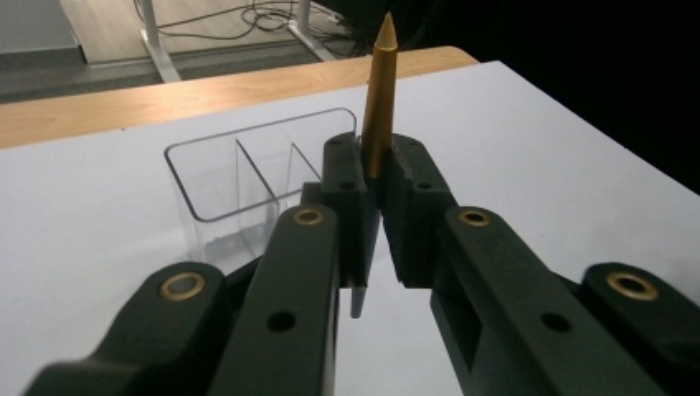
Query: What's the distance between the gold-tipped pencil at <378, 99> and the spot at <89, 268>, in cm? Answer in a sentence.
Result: As the crow flies, the gold-tipped pencil at <378, 99> to the spot at <89, 268> is 25.3 cm.
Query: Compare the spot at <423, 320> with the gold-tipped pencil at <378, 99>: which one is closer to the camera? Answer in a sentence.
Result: Of the spot at <423, 320> and the gold-tipped pencil at <378, 99>, the shallower in depth is the gold-tipped pencil at <378, 99>.
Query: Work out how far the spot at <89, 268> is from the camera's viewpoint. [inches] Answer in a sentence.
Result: The distance from the camera to the spot at <89, 268> is 9.8 in.
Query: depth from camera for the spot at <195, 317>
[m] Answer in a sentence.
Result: The camera sees the spot at <195, 317> at a depth of 0.055 m.
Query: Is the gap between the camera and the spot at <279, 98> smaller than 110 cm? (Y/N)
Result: Y
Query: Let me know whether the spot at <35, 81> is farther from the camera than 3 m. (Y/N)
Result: N
